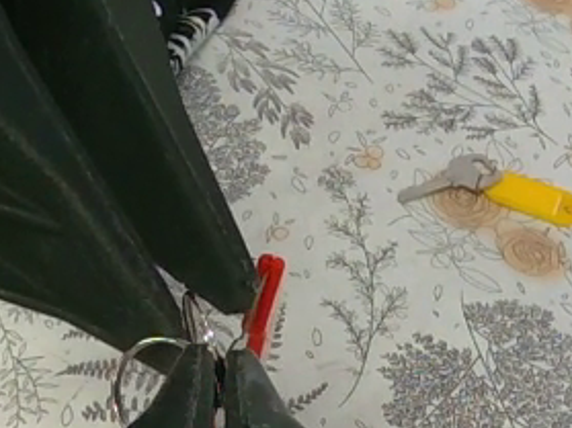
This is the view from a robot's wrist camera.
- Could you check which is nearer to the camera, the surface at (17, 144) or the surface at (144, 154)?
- The surface at (17, 144) is in front.
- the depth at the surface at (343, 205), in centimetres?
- Estimated at 38.8 cm.
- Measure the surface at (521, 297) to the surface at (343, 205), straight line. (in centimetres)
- Estimated: 9.1 cm.
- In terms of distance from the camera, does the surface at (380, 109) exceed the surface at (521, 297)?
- Yes.
